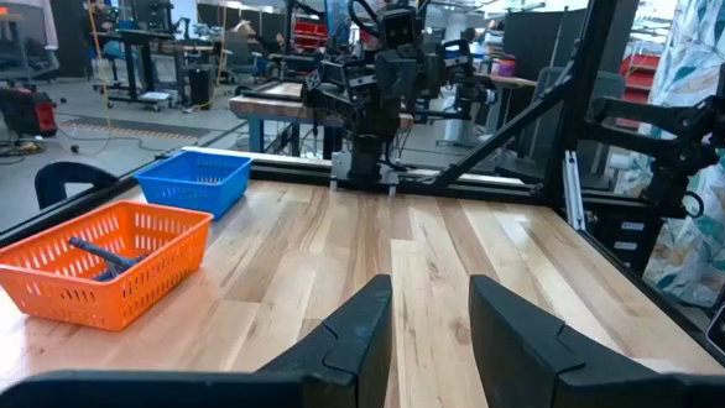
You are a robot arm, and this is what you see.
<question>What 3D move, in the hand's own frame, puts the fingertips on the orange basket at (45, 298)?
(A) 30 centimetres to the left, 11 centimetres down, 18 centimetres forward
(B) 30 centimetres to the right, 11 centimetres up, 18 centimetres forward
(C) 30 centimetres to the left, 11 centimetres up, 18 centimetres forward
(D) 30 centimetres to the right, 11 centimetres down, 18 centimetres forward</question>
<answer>(A) 30 centimetres to the left, 11 centimetres down, 18 centimetres forward</answer>
